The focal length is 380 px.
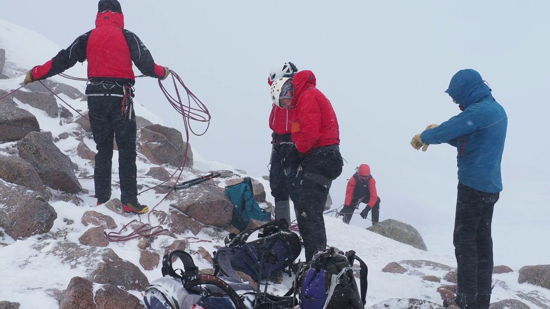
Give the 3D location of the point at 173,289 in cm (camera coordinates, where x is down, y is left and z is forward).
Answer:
(102, 76, 286)

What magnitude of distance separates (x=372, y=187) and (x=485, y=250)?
25.5 ft

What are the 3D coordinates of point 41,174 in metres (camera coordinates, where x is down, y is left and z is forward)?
(0.28, 3.31, 5.46)

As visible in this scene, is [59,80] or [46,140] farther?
[59,80]

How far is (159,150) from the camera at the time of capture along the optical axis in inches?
375

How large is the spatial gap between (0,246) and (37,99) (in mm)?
7097

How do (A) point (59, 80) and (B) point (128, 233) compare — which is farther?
(A) point (59, 80)

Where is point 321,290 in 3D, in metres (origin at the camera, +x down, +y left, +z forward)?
(1.02, -0.35, 2.83)

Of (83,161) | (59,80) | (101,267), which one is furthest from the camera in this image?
(59,80)

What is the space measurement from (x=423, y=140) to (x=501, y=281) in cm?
308

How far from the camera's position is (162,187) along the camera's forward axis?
21.6ft

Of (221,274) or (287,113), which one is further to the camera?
(287,113)

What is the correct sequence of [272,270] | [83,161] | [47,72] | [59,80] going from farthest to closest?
[59,80], [83,161], [47,72], [272,270]

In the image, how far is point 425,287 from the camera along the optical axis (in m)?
4.89

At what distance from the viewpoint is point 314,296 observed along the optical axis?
2838 mm

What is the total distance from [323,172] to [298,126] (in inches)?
24.1

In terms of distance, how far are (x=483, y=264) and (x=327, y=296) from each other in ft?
7.41

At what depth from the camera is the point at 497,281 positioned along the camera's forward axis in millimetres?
5433

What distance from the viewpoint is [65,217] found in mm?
4809

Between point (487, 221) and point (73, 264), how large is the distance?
4.18m

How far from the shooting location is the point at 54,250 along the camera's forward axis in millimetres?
3829

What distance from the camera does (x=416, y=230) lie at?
1156cm

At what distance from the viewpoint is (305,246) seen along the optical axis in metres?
4.58
